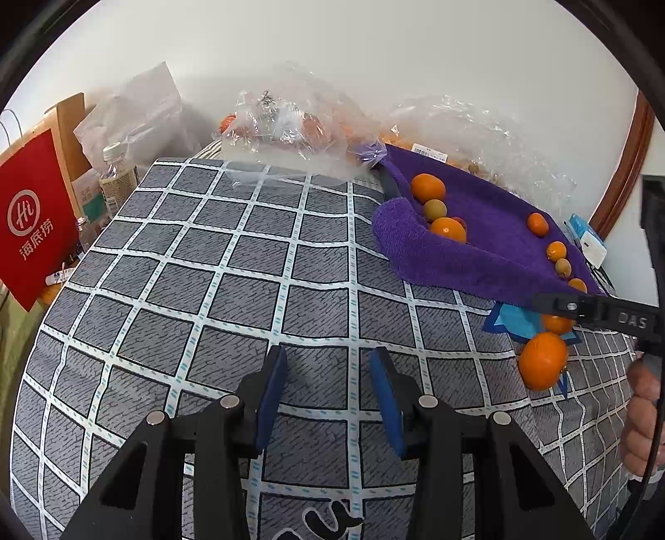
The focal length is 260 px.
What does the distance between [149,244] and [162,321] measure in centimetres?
7.1

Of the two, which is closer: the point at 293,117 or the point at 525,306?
the point at 525,306

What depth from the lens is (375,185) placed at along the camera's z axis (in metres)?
0.261

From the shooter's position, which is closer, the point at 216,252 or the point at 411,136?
the point at 216,252

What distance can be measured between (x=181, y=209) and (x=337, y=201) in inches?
5.40

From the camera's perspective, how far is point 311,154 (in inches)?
9.78

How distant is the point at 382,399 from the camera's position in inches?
3.58

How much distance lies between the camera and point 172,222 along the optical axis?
0.551 feet

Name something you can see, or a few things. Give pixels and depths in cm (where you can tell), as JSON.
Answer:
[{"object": "tray", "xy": [491, 241], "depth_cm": 23.8}, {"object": "blue-white box", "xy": [588, 241]}, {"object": "red paper bag", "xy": [31, 216]}]

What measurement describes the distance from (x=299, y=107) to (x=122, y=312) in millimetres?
292

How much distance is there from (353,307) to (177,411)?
0.358ft

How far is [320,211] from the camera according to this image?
0.211 metres

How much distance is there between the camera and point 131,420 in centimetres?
7.7

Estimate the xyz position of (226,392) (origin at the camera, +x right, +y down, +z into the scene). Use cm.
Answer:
(-4.6, 4.7, 10.3)

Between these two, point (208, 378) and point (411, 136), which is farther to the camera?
point (411, 136)

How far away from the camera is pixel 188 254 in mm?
153

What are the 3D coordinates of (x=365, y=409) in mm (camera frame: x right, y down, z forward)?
(17, 57, 110)

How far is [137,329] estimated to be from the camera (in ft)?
0.355
